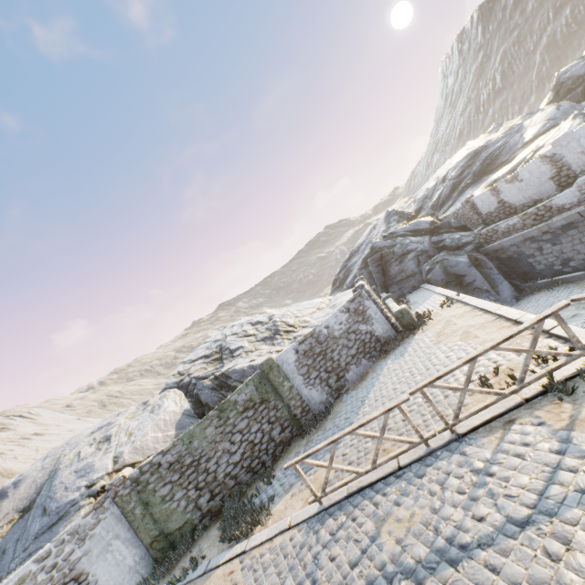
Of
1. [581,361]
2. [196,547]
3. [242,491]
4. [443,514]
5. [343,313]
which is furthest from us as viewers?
[343,313]

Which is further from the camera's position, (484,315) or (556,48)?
(556,48)

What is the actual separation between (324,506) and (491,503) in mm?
3731

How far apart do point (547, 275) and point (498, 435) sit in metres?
15.0

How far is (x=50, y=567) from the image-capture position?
8492 mm

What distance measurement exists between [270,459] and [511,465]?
8.55 meters

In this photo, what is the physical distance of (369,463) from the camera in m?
7.21

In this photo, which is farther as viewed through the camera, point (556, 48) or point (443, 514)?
point (556, 48)

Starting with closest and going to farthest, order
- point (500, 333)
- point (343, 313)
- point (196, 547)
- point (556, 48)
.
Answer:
1. point (500, 333)
2. point (196, 547)
3. point (343, 313)
4. point (556, 48)

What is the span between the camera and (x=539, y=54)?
74500 mm

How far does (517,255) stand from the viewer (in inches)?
679

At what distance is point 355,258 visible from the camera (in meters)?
31.9

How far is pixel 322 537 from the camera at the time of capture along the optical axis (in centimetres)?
614

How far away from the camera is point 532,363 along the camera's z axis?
6555mm

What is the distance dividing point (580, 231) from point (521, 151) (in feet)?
47.9

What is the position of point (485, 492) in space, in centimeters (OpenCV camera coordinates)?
(309, 319, 468)

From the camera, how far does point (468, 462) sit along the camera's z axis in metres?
5.38

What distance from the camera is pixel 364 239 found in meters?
32.2

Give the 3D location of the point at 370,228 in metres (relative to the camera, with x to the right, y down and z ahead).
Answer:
(8.68, -7.06, 32.50)

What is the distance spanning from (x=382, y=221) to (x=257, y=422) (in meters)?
25.1

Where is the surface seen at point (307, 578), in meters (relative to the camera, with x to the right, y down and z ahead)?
(0.28, 5.34, 5.47)

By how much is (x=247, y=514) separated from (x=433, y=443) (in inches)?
235

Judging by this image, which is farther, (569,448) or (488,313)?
(488,313)
